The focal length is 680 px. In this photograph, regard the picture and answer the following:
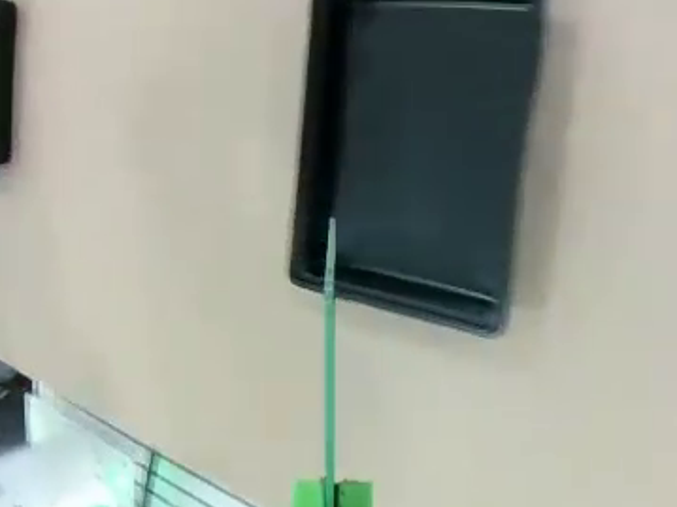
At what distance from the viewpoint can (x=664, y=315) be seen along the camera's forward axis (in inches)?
12.50

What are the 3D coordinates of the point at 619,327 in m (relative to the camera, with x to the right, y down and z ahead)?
(0.147, 0.035, 0.331)

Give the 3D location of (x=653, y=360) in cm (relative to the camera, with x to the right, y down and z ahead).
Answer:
(16.4, 5.2, 32.2)

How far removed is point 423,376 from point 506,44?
19.9cm

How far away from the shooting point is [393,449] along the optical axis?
0.41 m

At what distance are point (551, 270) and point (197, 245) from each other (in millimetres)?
260

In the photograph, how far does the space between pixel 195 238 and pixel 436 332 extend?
20.1 centimetres

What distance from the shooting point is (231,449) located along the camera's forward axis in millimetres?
493

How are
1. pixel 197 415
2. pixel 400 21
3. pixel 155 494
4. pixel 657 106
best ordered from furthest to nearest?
pixel 155 494, pixel 197 415, pixel 400 21, pixel 657 106

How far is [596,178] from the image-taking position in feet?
1.09

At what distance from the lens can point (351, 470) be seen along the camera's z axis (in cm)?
43.2

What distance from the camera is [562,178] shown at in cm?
34.3

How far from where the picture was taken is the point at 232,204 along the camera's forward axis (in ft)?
1.53

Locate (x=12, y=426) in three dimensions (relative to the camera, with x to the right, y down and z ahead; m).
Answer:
(-1.326, 0.676, 2.451)

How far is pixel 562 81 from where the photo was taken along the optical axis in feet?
1.11

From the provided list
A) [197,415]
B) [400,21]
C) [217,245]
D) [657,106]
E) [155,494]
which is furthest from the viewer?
[155,494]

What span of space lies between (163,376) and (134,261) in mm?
96

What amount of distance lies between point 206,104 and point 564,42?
0.834 feet

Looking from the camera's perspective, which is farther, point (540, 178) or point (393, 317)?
point (393, 317)

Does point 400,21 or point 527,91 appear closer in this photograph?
point 527,91

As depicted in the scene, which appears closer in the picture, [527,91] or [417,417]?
[527,91]

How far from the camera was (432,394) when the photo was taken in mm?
396

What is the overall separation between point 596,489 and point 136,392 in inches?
14.96
